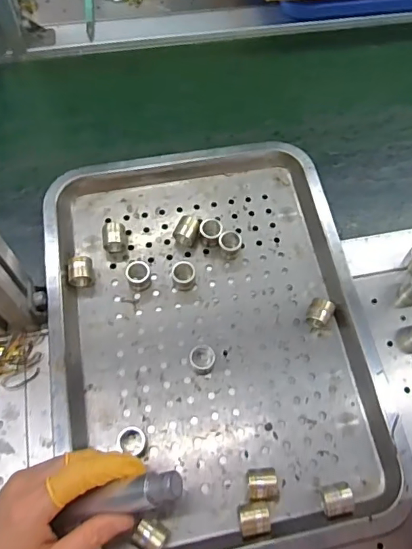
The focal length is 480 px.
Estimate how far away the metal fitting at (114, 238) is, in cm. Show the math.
Edges: (114, 221), (114, 254)
Physical size ≈ 2.9 cm
Size in the image = 254 - 221 = 33 px
Distance from the camera = focal length · physical size / size in the image = 480 · 2.9 / 33 = 42.2 cm
